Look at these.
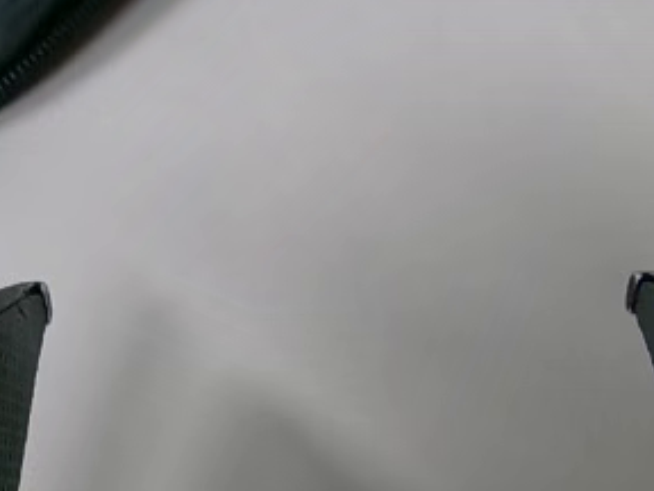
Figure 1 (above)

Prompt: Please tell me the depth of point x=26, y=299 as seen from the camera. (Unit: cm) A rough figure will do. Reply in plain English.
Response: Point x=26, y=299 is at a depth of 9 cm.

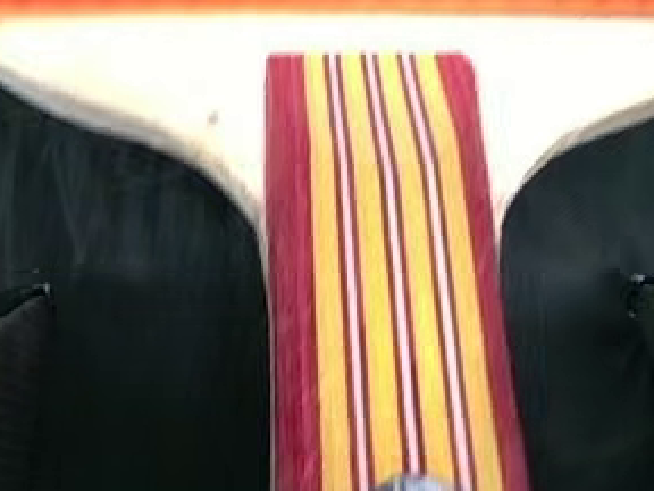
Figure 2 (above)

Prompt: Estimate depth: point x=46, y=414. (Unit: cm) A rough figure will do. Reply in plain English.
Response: Point x=46, y=414 sits 10 cm from the camera.

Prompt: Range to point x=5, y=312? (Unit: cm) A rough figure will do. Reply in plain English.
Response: The image puts point x=5, y=312 at a depth of 8 cm.

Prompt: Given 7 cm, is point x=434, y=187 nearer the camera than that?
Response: no

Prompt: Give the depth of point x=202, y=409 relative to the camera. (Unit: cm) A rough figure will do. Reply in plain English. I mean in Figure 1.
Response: Looking through the camera, point x=202, y=409 is about 13 cm away.

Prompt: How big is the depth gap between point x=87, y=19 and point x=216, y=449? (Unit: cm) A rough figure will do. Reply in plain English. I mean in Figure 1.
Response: Point x=87, y=19 is farther from the camera than point x=216, y=449 by 6 cm.

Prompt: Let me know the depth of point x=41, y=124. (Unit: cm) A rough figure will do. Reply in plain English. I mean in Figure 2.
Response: The camera sees point x=41, y=124 at a depth of 12 cm.

